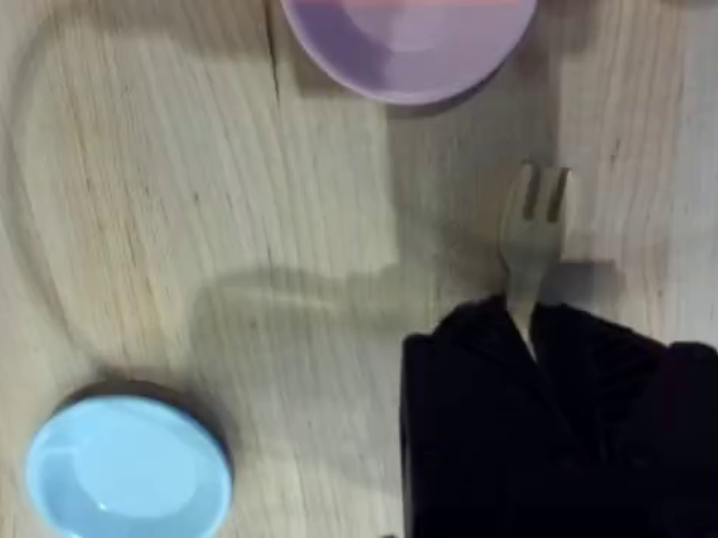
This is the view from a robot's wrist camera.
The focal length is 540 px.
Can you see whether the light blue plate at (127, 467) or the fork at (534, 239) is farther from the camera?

The light blue plate.

